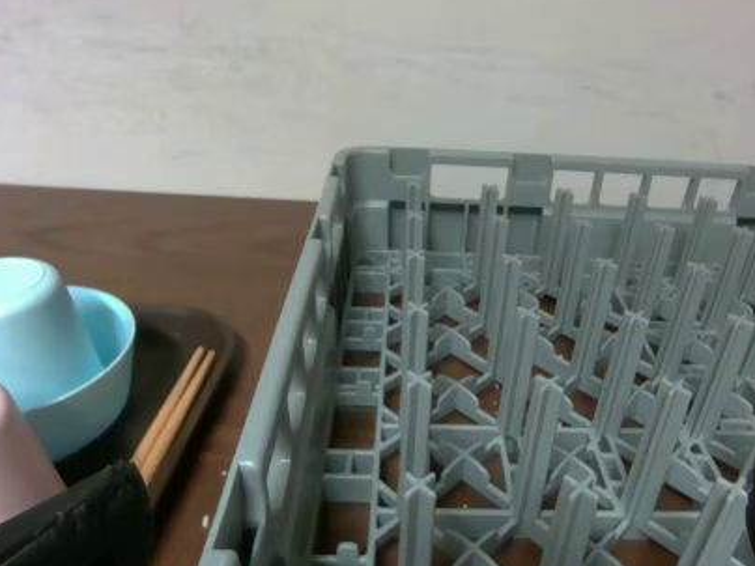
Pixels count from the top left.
<question>Looking at this shot, is the small light blue cup at (4, 314) on the right side of the fingertips? Write 1 for yes and 0 for no.</question>
<answer>0</answer>
<question>If the gripper moves 80 mm straight forward, do its fingertips undershoot the position level with the small light blue cup at (4, 314)? Write 1 for yes and 0 for no.</question>
<answer>1</answer>
<question>Which direction should the gripper move sideways to line up with the bowl at (96, 389)?</question>
<answer>Left</answer>
